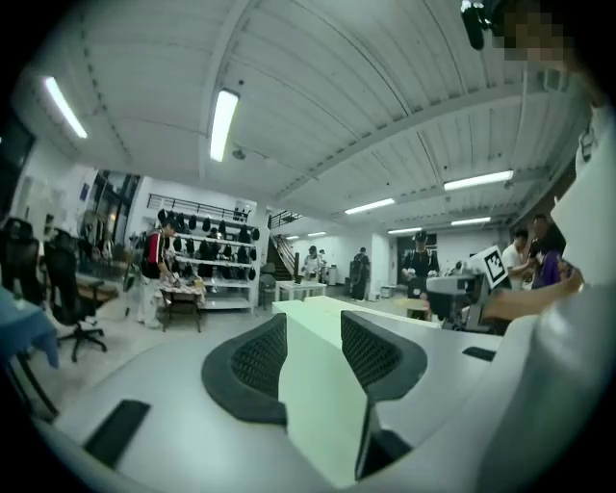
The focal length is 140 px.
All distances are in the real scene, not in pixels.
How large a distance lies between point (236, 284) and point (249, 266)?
0.466 m

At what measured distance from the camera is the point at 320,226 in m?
5.871

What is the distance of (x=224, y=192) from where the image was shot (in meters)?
3.182

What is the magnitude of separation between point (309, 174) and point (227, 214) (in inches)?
310.52

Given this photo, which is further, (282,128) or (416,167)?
(416,167)

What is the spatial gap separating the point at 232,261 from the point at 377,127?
3379 millimetres

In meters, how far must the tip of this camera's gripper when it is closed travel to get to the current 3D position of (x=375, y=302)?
5.066

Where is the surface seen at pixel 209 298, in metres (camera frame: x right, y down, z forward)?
(-2.208, 1.201, 2.677)

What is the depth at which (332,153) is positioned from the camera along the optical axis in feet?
7.081

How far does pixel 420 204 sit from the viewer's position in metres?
3.468

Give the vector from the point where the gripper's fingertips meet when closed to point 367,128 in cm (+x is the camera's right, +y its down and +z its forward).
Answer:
(73.5, -156.9, 145.3)

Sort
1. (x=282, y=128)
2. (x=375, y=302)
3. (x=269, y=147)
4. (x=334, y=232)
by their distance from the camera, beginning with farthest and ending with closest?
1. (x=334, y=232)
2. (x=375, y=302)
3. (x=269, y=147)
4. (x=282, y=128)

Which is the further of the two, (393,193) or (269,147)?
(393,193)

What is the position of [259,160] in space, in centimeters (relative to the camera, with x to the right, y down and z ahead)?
(-96.1, -154.1, 241.8)

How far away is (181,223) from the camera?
212.2cm

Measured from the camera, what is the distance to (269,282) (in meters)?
3.555

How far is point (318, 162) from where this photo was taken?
2.409m

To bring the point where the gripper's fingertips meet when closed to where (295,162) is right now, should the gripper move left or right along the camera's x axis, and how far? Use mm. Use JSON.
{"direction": "left", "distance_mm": 300}

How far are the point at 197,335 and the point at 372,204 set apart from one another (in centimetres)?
392.1

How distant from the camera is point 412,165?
206.9 centimetres

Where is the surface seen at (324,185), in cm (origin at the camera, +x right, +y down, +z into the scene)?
(31.7, -132.2, 319.8)

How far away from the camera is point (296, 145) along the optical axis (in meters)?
2.036

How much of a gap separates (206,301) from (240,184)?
111.48 inches

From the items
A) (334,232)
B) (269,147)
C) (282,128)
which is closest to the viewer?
(282,128)

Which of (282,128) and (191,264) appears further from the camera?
(191,264)

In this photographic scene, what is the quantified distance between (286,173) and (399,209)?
3469mm

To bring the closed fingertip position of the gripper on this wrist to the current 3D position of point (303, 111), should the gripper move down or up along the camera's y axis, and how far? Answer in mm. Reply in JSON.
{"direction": "up", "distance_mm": 1652}
